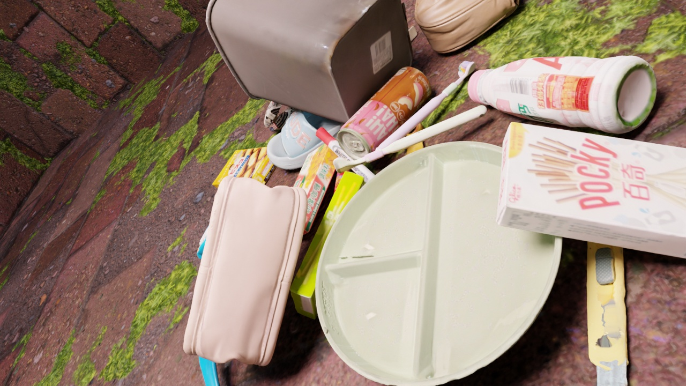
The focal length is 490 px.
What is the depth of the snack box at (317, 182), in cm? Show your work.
Edge pixels: (336, 155), (304, 232)
Real span parallel to the image plane ~ 12.1 cm
Span in the image = sqrt((336 - 304)**2 + (232 - 155)**2) = 83 px
Depth = focal length * real span / span in the image = 490 * 12.1 / 83 = 71.4 cm
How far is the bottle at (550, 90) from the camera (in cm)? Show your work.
Edge pixels: (468, 93), (656, 93)
Real span parallel to the image plane ~ 19.4 cm
Span in the image = 656 - 468 = 188 px
Depth = focal length * real span / span in the image = 490 * 19.4 / 188 = 50.6 cm
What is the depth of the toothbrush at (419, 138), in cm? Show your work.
Edge pixels: (335, 167), (487, 110)
Real span parallel to the image plane ~ 19.2 cm
Span in the image = sqrt((487 - 335)**2 + (167 - 110)**2) = 162 px
Depth = focal length * real span / span in the image = 490 * 19.2 / 162 = 58.1 cm
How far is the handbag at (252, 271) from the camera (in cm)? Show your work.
Edge pixels: (258, 181), (217, 363)
Real span parallel to the image plane ~ 22.3 cm
Span in the image = sqrt((258 - 217)**2 + (363 - 181)**2) = 187 px
Depth = focal length * real span / span in the image = 490 * 22.3 / 187 = 58.4 cm
